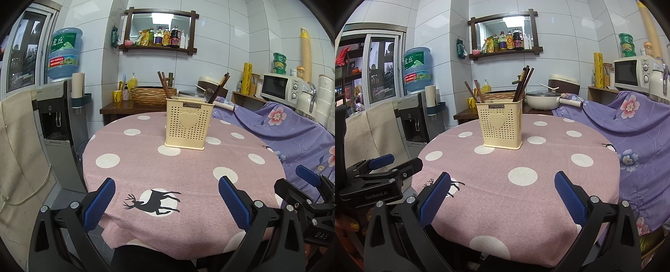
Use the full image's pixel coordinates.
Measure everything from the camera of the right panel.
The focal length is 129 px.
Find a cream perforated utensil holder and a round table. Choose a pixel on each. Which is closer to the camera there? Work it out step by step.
Cream perforated utensil holder: at (500, 122), depth: about 40.6 cm
Round table: at (544, 199), depth: about 22.3 cm
Compare the depths: 22.3 < 40.6
Closer to the camera: round table
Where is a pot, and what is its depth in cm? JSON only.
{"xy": [542, 100], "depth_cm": 87.0}
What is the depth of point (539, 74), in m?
1.197
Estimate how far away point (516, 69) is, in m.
1.224
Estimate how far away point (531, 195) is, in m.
0.238
